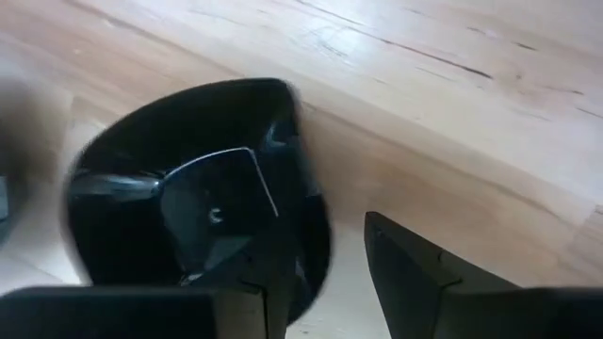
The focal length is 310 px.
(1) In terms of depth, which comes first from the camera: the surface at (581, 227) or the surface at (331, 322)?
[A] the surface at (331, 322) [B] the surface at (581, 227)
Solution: [B] the surface at (581, 227)
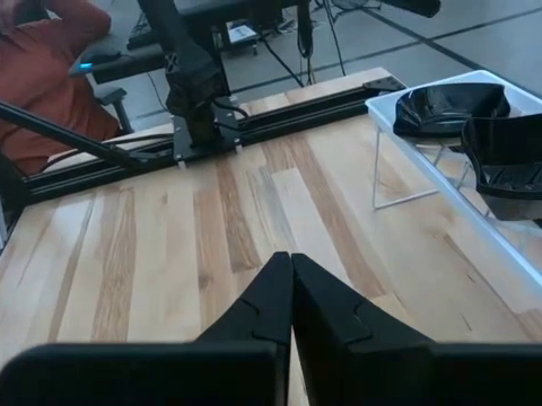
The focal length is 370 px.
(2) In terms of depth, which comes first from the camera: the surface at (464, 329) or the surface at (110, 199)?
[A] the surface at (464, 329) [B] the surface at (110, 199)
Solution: [A] the surface at (464, 329)
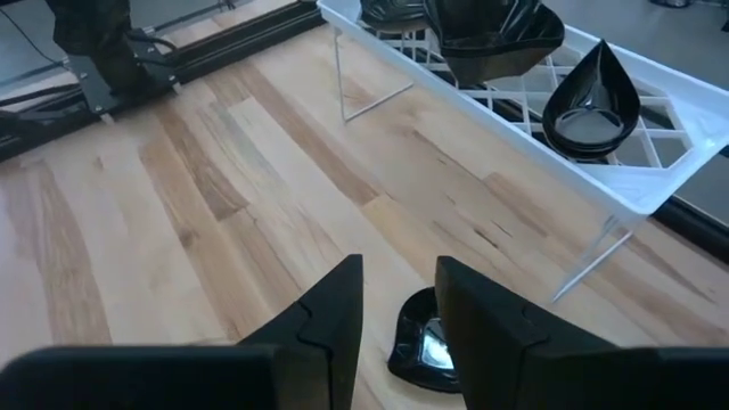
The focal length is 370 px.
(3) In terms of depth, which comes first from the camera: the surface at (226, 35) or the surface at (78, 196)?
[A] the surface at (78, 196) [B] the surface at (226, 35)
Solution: [A] the surface at (78, 196)
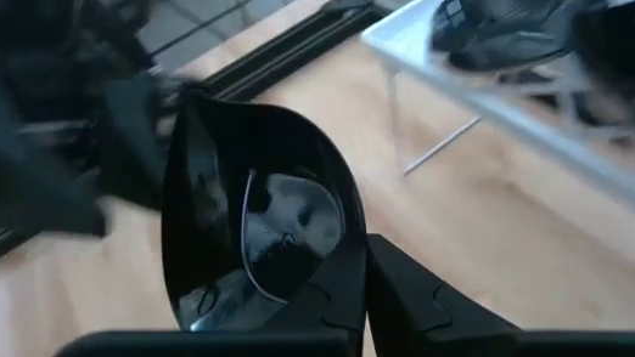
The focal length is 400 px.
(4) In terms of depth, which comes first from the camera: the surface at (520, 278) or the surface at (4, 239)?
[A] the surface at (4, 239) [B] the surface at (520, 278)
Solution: [B] the surface at (520, 278)
